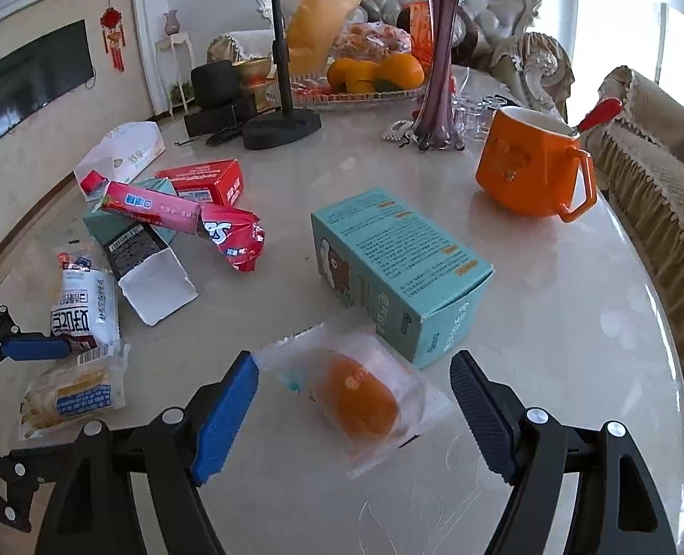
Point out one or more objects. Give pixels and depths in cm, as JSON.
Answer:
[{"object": "wrapped bun", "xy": [356, 395], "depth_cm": 10.1}, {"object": "spoon", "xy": [594, 116], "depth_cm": 13.5}, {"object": "fruit tray", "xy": [366, 81], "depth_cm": 41.8}, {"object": "desk", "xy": [574, 346], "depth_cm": 13.9}, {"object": "mug", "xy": [529, 163], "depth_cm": 18.8}, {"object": "box", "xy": [400, 272], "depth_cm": 12.4}]

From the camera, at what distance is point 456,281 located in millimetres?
119

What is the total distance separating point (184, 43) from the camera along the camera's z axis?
220.4cm

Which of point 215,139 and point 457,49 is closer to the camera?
point 215,139

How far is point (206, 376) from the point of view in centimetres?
14.7

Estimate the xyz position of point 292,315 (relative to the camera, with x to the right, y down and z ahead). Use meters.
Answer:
(-0.029, 0.022, 0.174)

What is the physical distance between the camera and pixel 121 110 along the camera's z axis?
7.290 feet

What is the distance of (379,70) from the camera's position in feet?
1.32

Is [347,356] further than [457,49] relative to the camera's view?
No

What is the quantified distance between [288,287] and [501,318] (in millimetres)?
132

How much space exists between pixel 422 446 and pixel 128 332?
0.19 metres

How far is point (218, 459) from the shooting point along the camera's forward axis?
70 millimetres

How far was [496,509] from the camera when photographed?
0.09 meters

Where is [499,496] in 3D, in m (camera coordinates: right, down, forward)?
(0.067, 0.097, 0.093)

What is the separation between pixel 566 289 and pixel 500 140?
0.416ft

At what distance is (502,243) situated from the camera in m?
0.20

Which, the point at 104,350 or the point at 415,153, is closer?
the point at 104,350

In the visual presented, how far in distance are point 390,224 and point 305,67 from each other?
564 mm
